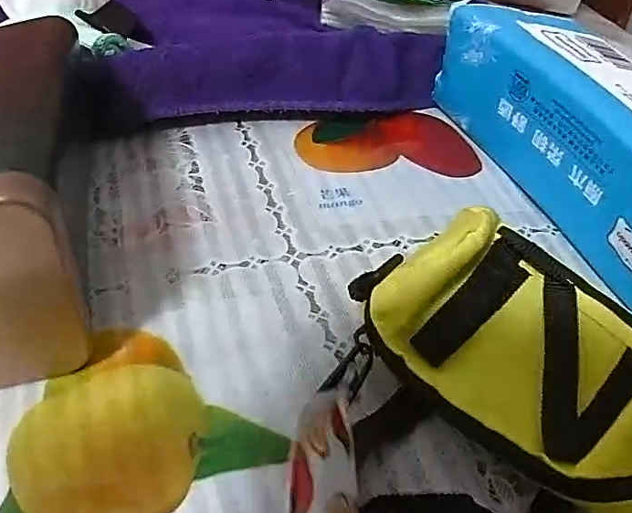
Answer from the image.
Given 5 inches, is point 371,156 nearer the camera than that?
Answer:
no
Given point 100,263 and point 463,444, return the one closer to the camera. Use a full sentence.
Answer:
In this photo, of point 100,263 and point 463,444, the one closer to the camera is point 463,444.
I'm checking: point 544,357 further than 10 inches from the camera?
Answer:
no
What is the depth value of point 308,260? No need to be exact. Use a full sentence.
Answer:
The camera is separated from point 308,260 by 7 inches.
